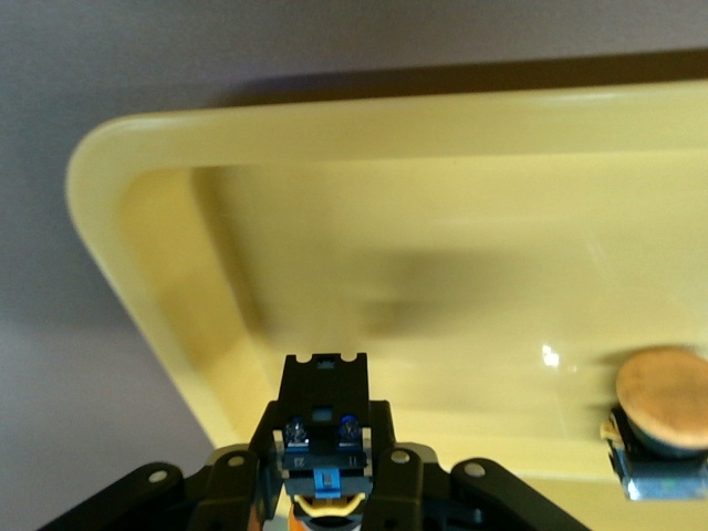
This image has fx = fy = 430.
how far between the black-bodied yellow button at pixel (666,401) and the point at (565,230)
80 mm
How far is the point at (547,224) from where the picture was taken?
142 mm
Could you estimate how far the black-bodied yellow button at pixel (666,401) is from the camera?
160 mm
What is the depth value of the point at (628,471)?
187 mm
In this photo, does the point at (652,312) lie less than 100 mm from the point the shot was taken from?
no
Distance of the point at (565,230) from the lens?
142 mm
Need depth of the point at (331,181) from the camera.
140 mm
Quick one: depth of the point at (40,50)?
120 mm
